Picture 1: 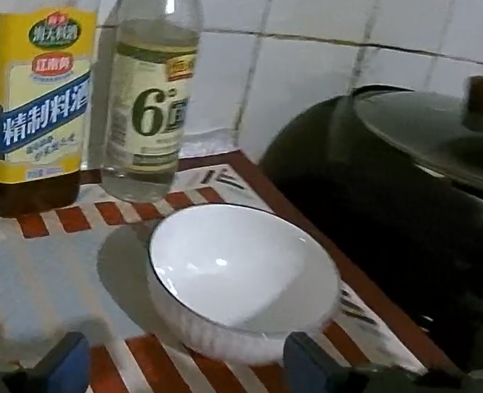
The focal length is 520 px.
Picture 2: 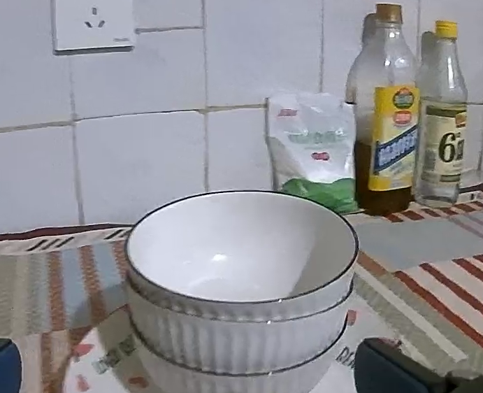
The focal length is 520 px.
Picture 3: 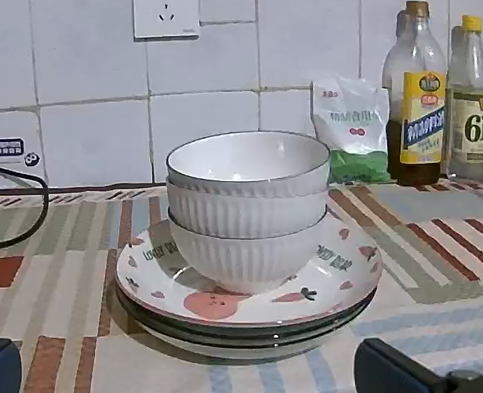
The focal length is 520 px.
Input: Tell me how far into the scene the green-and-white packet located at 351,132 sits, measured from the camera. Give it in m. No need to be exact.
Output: 0.72 m
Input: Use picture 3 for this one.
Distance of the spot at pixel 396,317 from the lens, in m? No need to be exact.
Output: 0.39 m
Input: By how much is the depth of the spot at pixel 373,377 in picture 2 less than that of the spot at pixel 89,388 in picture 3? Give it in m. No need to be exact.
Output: 0.18 m
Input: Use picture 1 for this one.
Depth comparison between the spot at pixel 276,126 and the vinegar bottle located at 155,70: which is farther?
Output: the spot at pixel 276,126
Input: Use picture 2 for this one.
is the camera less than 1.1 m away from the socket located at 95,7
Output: yep
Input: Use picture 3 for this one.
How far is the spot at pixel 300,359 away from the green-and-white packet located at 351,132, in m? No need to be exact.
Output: 0.44 m
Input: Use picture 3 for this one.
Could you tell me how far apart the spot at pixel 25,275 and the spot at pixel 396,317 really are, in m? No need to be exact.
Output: 0.34 m
